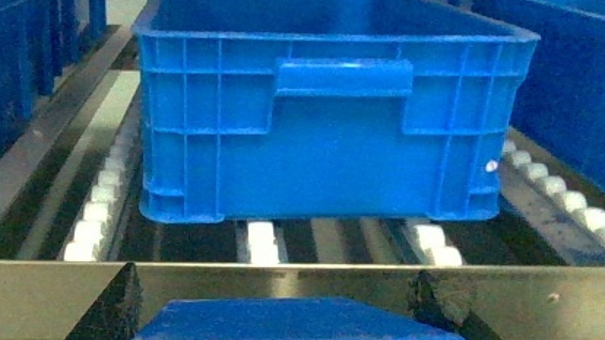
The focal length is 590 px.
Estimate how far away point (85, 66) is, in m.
1.035
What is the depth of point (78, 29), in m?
1.046
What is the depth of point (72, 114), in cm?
73.1
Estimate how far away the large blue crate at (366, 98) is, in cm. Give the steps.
Real span ≈ 29.6 cm
Edges: (144, 100), (512, 98)
Span in the image = √((512 - 144)² + (100 - 98)²) = 368 px
Distance = focal length · real span / span in the image = 590 · 29.6 / 368 = 47.5 cm
